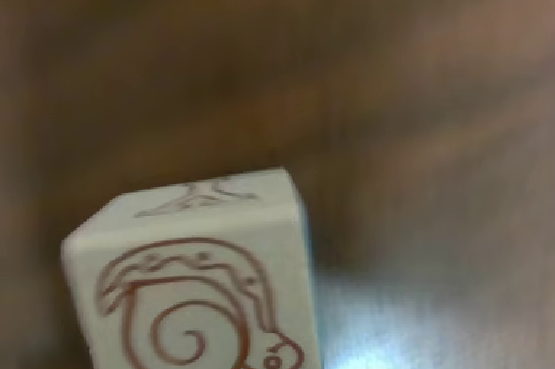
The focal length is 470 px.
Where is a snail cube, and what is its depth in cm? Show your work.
Location: (195, 317)
Endpoints: (82, 322), (313, 285)
Size in pixels = √((313 - 82)² + (322 - 285)²) = 234 px
True size ≈ 3.0 cm
Distance = focal length · true size / size in pixels = 470 · 3.0 / 234 = 6.0 cm
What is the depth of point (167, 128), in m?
0.084
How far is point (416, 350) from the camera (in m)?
0.097
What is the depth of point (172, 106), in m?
0.083
